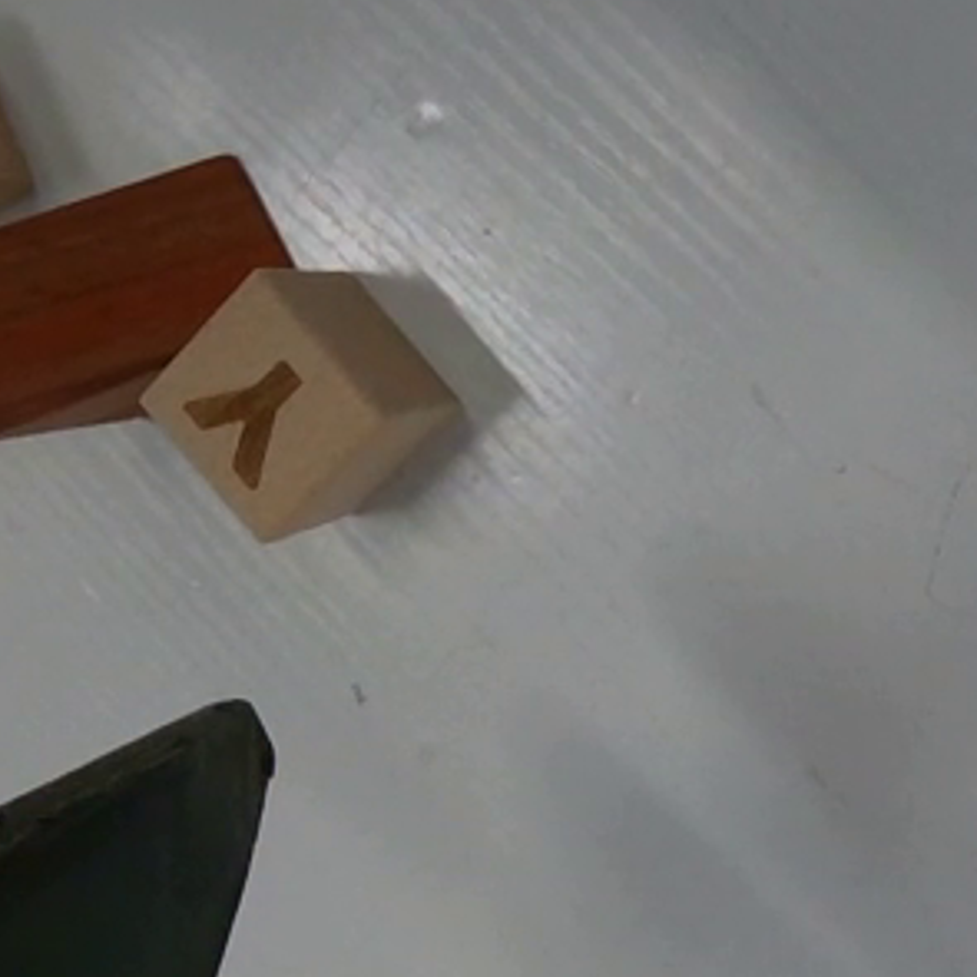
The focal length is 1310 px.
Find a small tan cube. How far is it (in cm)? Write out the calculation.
Pixel: (299, 399)
Edges: (205, 478), (389, 316)
Size in pixels = sqrt((389 - 205)**2 + (478 - 316)**2) = 245 px
Actual size ~ 3.9 cm
Depth = focal length * actual size / size in pixels = 1310 * 3.9 / 245 = 20.9 cm
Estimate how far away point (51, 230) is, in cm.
20.4
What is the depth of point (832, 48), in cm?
19.3
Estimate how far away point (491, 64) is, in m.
0.205
